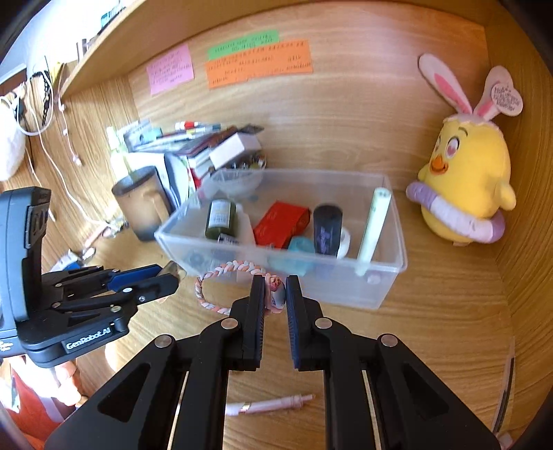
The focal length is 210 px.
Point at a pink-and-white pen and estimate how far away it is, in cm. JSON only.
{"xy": [273, 403], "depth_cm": 13.4}
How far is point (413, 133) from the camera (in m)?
0.274
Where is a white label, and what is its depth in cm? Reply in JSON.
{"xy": [221, 220], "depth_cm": 27.8}
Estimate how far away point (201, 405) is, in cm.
4.1
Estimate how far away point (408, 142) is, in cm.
28.8
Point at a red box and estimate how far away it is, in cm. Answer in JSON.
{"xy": [282, 223], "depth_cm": 28.6}
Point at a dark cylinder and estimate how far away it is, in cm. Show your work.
Position in the image: (328, 228)
Edges: (313, 229), (341, 231)
Size in pixels = √((341 − 313)² + (231 − 229)²) = 28 px
Real size ≈ 2.5 cm
Depth = focal length × real size ÷ size in pixels = 210 × 2.5 ÷ 28 = 18.8 cm
